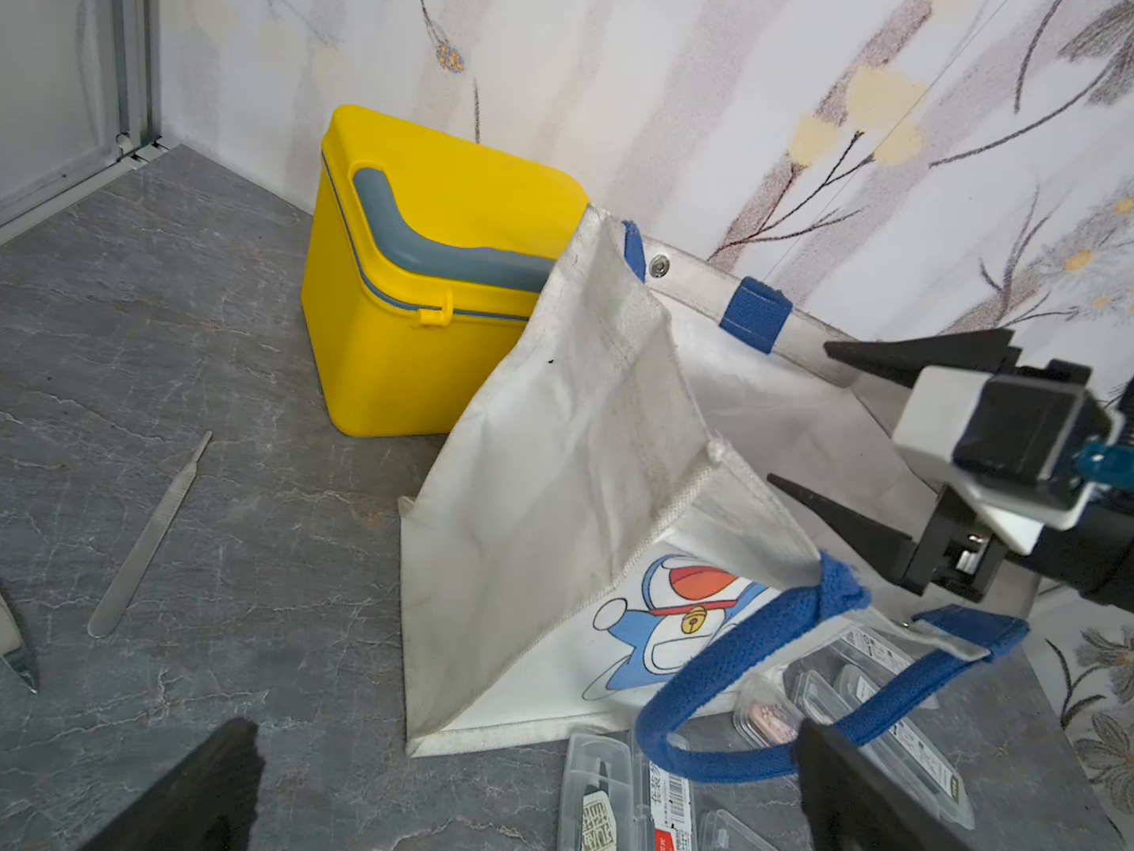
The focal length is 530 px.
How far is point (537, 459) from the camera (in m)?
0.250
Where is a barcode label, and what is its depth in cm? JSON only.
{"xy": [680, 824], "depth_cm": 31.5}
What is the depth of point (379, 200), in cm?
29.5
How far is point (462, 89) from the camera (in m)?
0.453
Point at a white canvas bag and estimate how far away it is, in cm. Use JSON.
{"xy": [601, 537], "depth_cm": 19.1}
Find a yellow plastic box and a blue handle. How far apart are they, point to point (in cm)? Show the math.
Yellow plastic box: at (442, 222), depth ≈ 30.7 cm
Blue handle: at (801, 606), depth ≈ 17.8 cm
Gap across the image ≈ 22.0 cm
Depth gap = 30.7 − 17.8 = 12.9 cm
Distance = √(gap across the image² + depth gap²) = √(22.0² + 12.9²) = 25.5 cm
